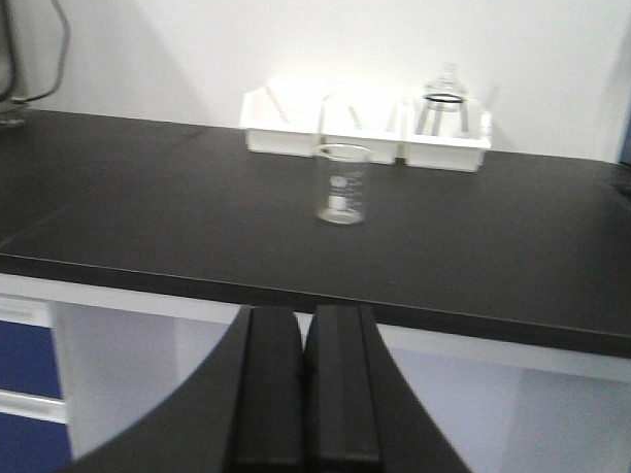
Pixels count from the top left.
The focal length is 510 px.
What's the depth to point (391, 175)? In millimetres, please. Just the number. 917
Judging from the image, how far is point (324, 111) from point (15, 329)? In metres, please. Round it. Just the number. 0.64
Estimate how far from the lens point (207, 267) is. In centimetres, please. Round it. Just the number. 56
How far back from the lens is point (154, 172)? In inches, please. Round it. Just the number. 34
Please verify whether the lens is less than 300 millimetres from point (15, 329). No.
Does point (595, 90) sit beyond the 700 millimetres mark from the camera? Yes.
